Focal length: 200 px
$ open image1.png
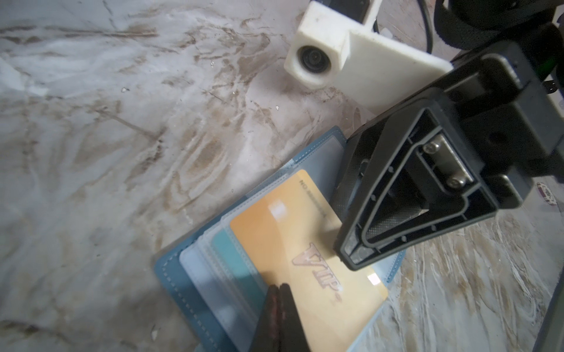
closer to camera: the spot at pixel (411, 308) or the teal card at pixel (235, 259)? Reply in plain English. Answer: Depth-wise, of the spot at pixel (411, 308) and the teal card at pixel (235, 259), the nearer is the teal card at pixel (235, 259).
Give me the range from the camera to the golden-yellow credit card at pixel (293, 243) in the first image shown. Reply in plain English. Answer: From the lens, the golden-yellow credit card at pixel (293, 243) in the first image shown is about 104 millimeters away.
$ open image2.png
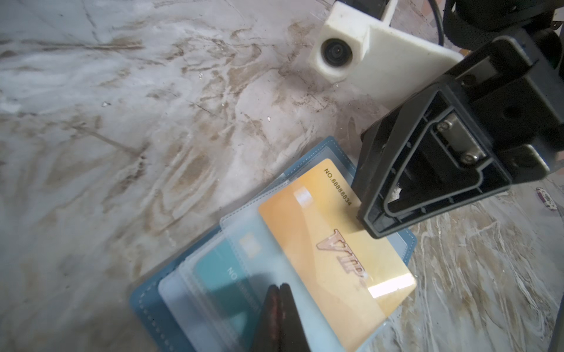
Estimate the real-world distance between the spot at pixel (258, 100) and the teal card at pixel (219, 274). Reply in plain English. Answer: From the spot at pixel (258, 100) to the teal card at pixel (219, 274) it is 128 millimeters.
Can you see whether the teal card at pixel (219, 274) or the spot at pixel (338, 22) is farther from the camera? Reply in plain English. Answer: Of the teal card at pixel (219, 274) and the spot at pixel (338, 22), the camera is farther from the spot at pixel (338, 22).
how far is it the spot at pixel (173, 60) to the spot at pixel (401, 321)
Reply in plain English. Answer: The distance of the spot at pixel (173, 60) from the spot at pixel (401, 321) is about 237 millimeters.
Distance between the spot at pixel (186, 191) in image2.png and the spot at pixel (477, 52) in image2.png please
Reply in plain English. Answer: The vector from the spot at pixel (186, 191) in image2.png to the spot at pixel (477, 52) in image2.png has a length of 172 millimeters.
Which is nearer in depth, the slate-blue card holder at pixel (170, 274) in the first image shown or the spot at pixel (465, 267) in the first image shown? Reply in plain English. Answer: Between the slate-blue card holder at pixel (170, 274) in the first image shown and the spot at pixel (465, 267) in the first image shown, the lens is nearest to the slate-blue card holder at pixel (170, 274) in the first image shown.
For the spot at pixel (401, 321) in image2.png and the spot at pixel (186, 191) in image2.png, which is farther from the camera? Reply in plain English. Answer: Depth comparison of the spot at pixel (401, 321) in image2.png and the spot at pixel (186, 191) in image2.png: the farther is the spot at pixel (401, 321) in image2.png.
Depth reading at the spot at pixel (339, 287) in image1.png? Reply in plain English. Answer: The spot at pixel (339, 287) in image1.png has a depth from the camera of 105 millimeters.
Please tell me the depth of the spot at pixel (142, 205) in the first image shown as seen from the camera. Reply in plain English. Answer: From where the picture was taken, the spot at pixel (142, 205) in the first image shown is about 103 millimeters away.
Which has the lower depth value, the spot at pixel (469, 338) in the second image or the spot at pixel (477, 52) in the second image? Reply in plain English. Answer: Comparing the spot at pixel (469, 338) in the second image and the spot at pixel (477, 52) in the second image, the smaller distance from the camera belongs to the spot at pixel (477, 52) in the second image.
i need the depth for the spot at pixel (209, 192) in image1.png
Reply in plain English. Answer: The spot at pixel (209, 192) in image1.png appears at a camera distance of 118 millimeters.
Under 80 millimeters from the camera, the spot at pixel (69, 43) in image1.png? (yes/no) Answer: No.
